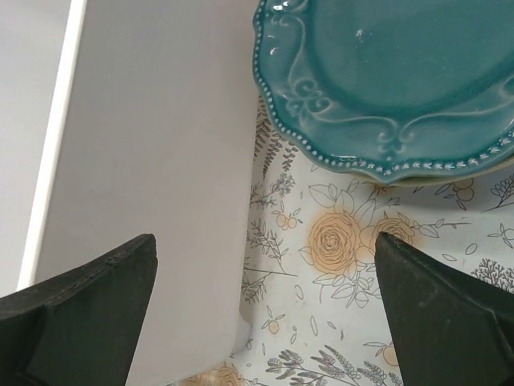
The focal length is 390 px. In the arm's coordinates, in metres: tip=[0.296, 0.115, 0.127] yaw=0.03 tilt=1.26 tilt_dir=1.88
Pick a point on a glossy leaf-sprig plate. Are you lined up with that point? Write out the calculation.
Glossy leaf-sprig plate: at (406, 64)
Going straight down, the gripper lands at: (391, 266)
Gap right in the image ≈ 0.041 m
Gap up in the image ≈ 0.092 m
Image right, in the arm's axes = (cos(yaw), sin(yaw)) = (cos(0.03), sin(0.03)) = (1.000, 0.030)
Image up, in the arm's axes = (-sin(yaw), cos(yaw)) = (-0.030, 1.000)
Move = gap right × image right + gap up × image up = 0.041 × (1.000, 0.030) + 0.092 × (-0.030, 1.000) = (0.038, 0.093) m
Goal = tip + move = (0.296, 0.115) + (0.038, 0.093) = (0.334, 0.208) m
Distance to move = √(0.038² + 0.093²) = 0.100 m
Lined up (within 0.02 m)? 0.100 ≥ 0.02, so no
